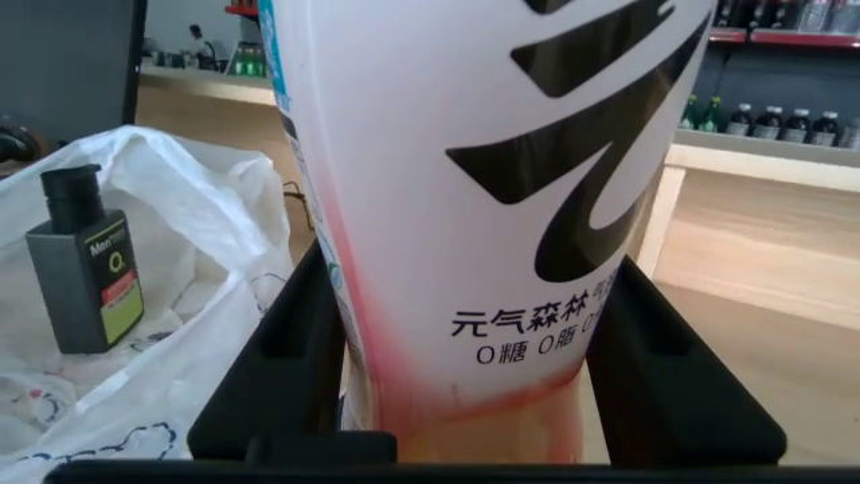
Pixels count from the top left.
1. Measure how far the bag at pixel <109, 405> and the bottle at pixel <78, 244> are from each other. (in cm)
approx 11.1 cm
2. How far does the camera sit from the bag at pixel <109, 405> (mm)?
The depth is 292 mm.
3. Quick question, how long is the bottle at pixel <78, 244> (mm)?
Probably 135 mm.
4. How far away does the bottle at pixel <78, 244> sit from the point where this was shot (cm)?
It's roughly 29.6 cm from the lens.
